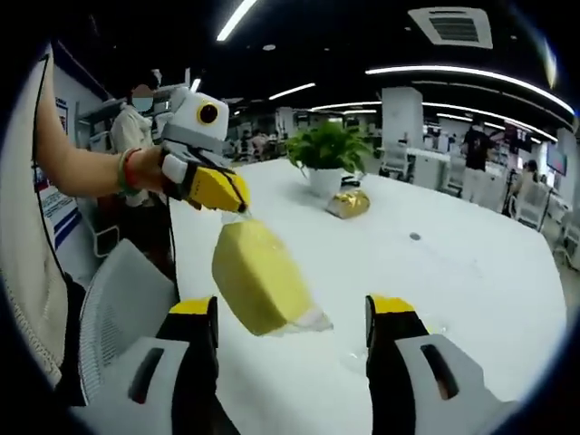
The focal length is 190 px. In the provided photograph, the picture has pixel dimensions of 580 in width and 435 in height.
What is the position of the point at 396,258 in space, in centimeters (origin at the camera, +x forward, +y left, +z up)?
(41.3, -26.0, -10.9)

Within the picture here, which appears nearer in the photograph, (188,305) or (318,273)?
(188,305)

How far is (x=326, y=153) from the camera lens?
699mm

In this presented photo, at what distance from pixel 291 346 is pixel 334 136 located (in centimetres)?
70.3

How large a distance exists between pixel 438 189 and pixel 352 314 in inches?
125.90

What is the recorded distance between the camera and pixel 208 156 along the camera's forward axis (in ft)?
0.66

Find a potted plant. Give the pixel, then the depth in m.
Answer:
[328, 156], 0.727 m

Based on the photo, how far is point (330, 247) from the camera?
489 mm

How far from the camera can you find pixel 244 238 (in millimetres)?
129

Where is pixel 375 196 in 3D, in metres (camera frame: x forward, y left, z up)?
(0.815, -0.387, 0.085)

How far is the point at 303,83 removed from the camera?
453.5 cm

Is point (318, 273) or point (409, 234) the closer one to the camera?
point (318, 273)

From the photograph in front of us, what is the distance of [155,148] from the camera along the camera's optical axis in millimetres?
186

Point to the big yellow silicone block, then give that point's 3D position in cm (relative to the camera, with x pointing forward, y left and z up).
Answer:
(258, 276), at (11.7, 2.1, -4.0)

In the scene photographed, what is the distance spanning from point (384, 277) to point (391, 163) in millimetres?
3288

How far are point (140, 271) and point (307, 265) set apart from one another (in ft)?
1.21

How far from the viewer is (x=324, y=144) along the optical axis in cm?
70.8

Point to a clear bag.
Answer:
[312,317]

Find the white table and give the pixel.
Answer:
[471,299]

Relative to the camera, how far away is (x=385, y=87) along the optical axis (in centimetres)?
399.7

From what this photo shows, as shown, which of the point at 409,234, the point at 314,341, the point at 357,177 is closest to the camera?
the point at 314,341
